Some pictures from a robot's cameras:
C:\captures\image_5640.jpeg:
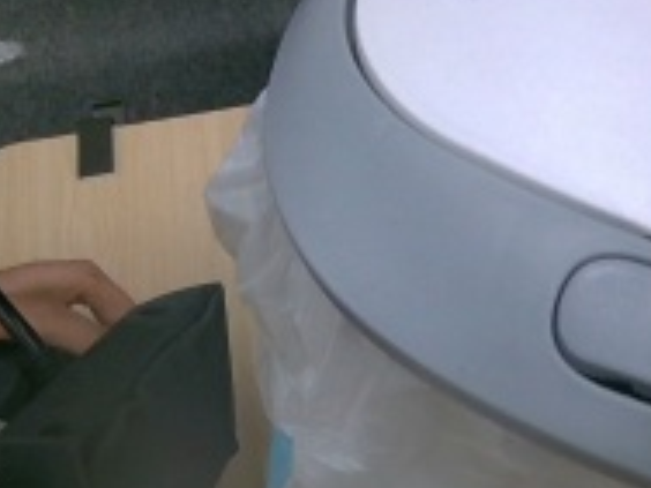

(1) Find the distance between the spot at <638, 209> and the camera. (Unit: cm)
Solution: 12.0
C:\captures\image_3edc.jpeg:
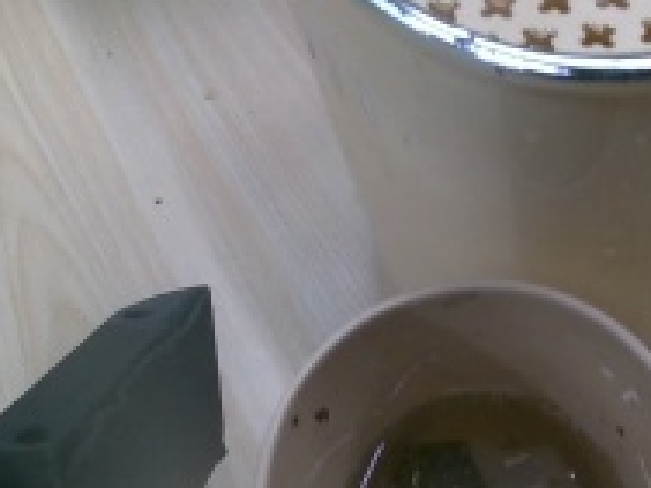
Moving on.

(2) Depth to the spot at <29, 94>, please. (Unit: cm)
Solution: 32.9
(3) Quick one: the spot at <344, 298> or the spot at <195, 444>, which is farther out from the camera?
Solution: spot at <344, 298>
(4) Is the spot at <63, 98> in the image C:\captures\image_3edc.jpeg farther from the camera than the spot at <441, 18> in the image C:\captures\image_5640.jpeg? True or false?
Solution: True.
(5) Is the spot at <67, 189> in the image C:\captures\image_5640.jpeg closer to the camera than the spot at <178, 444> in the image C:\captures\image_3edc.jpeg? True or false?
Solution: False.
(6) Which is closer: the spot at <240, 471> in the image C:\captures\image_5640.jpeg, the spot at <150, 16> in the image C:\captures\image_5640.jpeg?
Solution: spot at <240, 471> in the image C:\captures\image_5640.jpeg
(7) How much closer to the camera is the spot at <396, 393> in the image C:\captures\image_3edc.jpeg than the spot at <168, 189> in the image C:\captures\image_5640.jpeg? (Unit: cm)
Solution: 30.5
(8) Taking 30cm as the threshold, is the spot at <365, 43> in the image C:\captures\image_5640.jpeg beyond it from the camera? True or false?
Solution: False.
